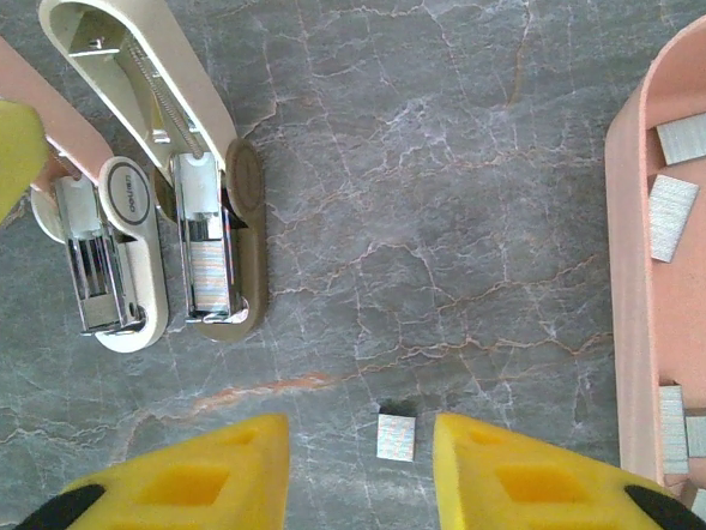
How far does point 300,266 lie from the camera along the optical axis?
16.2cm

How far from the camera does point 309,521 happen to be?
16.6 centimetres

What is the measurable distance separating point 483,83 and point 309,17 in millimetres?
62

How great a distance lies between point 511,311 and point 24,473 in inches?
7.73

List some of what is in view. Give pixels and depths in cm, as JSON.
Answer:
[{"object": "tray", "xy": [629, 276], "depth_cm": 11.6}, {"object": "pink stapler", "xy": [110, 258], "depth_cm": 15.9}, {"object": "tiny silvery staple strip", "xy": [396, 437], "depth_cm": 15.3}, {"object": "grey table", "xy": [452, 156], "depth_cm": 15.1}, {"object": "beige stapler", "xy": [218, 252], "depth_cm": 14.8}]

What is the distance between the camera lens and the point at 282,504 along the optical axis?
0.088 meters

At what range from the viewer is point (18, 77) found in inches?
4.90

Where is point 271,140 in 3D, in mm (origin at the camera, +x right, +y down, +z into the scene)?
(-28, -43, 161)

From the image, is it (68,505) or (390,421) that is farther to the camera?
(390,421)

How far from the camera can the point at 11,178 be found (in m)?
0.111

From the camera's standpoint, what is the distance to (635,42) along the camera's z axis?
13.9cm

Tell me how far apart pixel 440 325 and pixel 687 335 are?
74 millimetres

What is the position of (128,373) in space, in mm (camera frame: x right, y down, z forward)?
(-84, 41, 176)

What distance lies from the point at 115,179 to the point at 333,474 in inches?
4.89

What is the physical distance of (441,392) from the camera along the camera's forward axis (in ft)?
0.509

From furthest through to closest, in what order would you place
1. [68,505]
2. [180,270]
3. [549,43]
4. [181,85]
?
[180,270], [549,43], [181,85], [68,505]

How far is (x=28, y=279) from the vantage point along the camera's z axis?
0.596 feet

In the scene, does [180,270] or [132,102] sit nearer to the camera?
[132,102]
